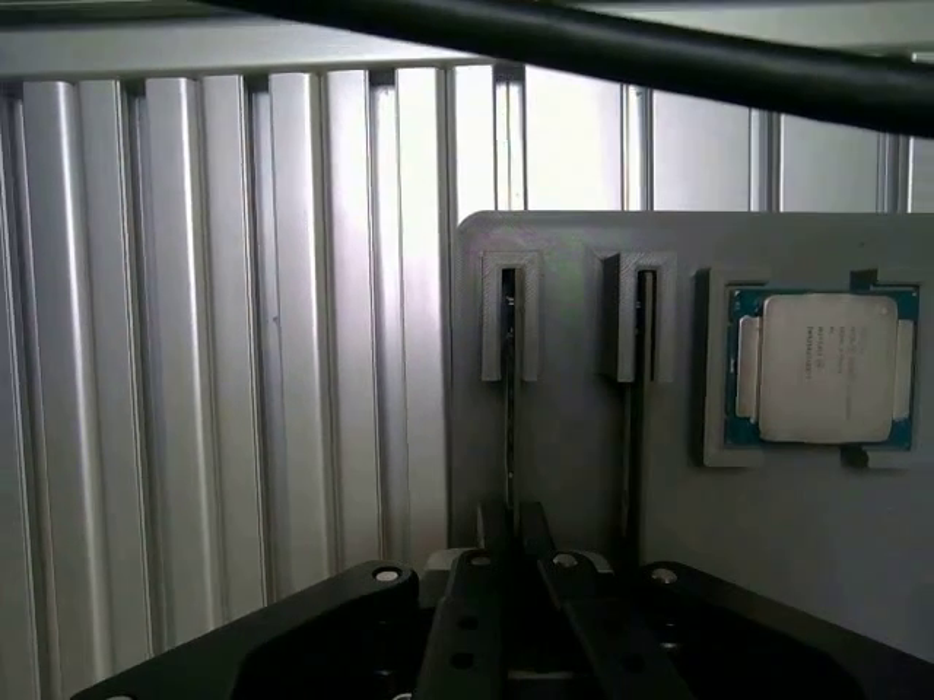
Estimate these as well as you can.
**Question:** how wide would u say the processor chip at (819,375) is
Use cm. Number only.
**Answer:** 5.1

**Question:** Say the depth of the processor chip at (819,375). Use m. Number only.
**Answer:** 0.160

